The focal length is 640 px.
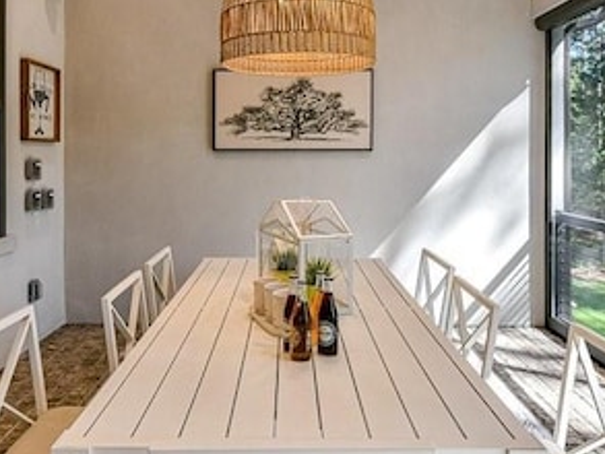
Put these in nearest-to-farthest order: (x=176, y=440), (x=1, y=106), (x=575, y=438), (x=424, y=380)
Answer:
(x=176, y=440)
(x=424, y=380)
(x=575, y=438)
(x=1, y=106)

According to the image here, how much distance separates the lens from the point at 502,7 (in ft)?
14.9

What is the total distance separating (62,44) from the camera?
438cm

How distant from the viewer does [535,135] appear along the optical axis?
463 cm

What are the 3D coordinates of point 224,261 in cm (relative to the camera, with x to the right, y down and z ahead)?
(-41, 16, 332)

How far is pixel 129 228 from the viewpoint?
4.60 metres

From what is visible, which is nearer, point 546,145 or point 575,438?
point 575,438

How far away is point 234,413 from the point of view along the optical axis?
1.46 meters

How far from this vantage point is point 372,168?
463 cm

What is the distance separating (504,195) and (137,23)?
2921 mm

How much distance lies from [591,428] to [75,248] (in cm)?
342

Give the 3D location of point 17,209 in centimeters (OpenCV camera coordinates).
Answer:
(-174, -12, 383)

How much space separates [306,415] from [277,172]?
3247mm

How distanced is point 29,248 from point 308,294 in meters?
2.72

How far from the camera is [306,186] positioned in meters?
4.61

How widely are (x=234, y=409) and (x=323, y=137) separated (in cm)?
326

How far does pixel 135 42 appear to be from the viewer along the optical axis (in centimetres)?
443

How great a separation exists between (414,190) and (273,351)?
2.96 m

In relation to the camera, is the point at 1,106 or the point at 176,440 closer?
the point at 176,440

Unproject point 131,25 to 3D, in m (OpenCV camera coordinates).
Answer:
(-1.23, -1.45, 4.42)

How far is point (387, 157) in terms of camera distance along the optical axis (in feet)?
15.2

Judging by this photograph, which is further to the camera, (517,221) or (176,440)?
(517,221)

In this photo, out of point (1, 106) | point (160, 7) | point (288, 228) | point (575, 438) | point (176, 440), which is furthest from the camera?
point (160, 7)
